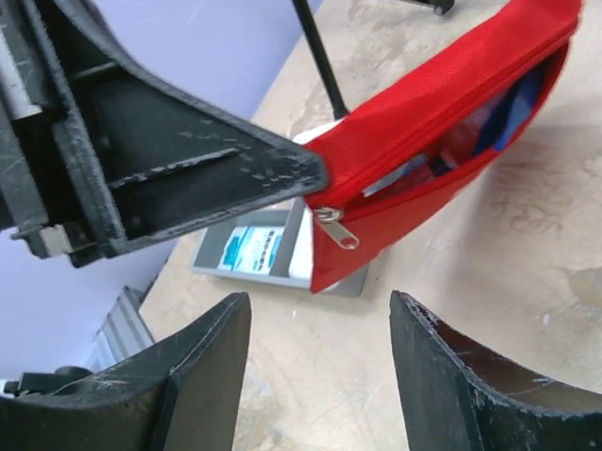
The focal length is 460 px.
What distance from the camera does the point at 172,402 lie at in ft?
0.245

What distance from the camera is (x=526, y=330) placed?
0.263 metres

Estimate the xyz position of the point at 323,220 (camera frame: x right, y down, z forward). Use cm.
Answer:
(0.9, -0.2, 18.7)

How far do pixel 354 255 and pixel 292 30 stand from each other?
57.2 cm

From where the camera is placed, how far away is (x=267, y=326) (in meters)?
0.433

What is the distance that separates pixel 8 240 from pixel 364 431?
20.44 inches

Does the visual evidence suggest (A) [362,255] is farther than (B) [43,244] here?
Yes

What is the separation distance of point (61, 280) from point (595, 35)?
0.663 m

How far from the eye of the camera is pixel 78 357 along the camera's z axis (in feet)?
2.249

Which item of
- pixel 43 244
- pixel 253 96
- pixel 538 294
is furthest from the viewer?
pixel 253 96

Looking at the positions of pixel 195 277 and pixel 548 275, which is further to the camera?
pixel 195 277

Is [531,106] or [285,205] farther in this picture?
[285,205]

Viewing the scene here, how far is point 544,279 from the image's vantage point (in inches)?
10.58

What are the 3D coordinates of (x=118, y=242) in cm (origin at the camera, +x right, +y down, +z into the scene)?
(-6.2, 0.6, 15.9)

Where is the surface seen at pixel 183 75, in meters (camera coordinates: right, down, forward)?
(-0.160, -0.205, 0.643)

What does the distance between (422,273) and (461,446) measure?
27.1 centimetres

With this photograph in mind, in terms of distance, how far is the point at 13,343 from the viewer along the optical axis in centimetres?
63.5

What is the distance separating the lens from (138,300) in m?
0.672

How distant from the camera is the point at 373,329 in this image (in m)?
0.343

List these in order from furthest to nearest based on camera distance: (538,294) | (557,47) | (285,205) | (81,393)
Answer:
(285,205), (538,294), (557,47), (81,393)

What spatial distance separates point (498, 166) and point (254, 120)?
0.388m

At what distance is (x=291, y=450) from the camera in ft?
1.144

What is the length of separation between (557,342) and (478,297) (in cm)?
5.7
